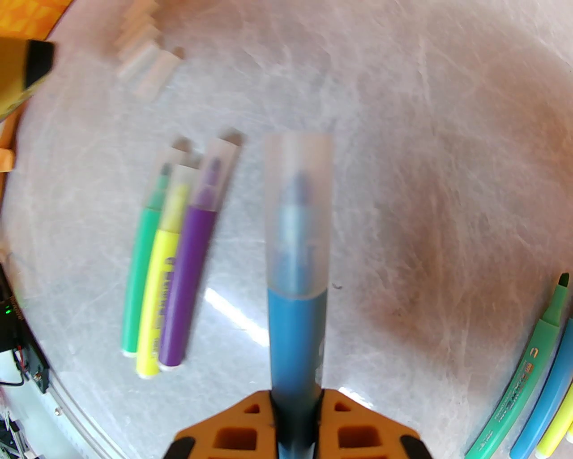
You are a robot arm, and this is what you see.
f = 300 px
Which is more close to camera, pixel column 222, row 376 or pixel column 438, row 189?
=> pixel column 438, row 189
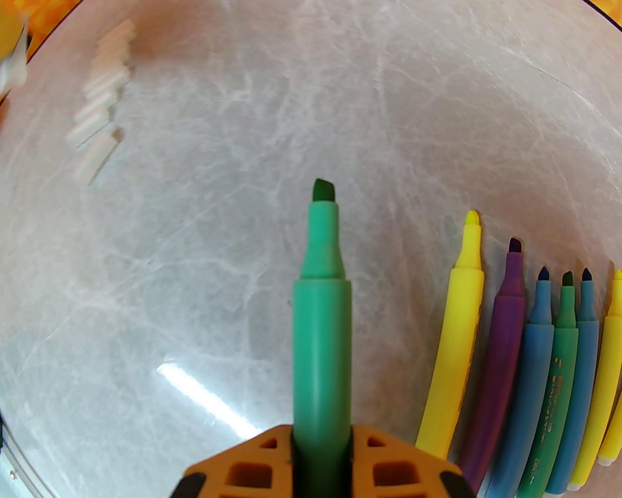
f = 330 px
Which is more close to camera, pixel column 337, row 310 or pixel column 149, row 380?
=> pixel column 337, row 310
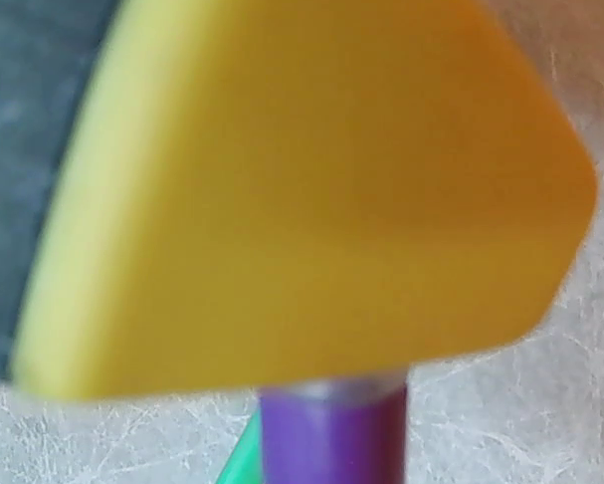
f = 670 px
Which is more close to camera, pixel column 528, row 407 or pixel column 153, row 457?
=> pixel column 528, row 407
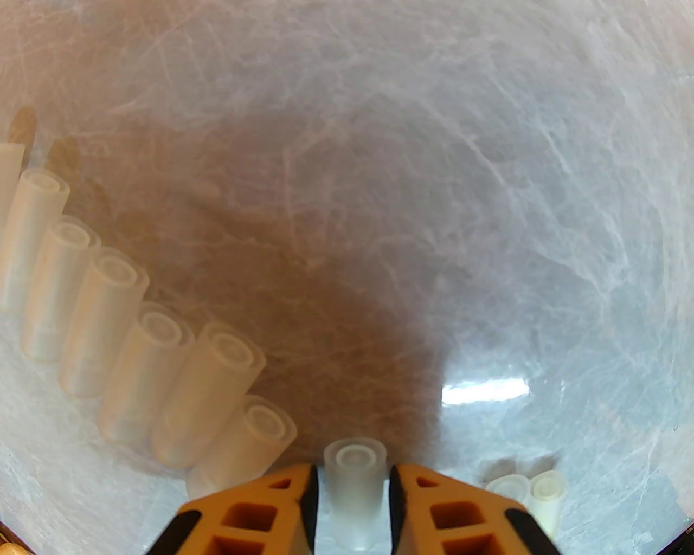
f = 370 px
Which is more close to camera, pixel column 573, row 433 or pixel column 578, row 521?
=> pixel column 573, row 433
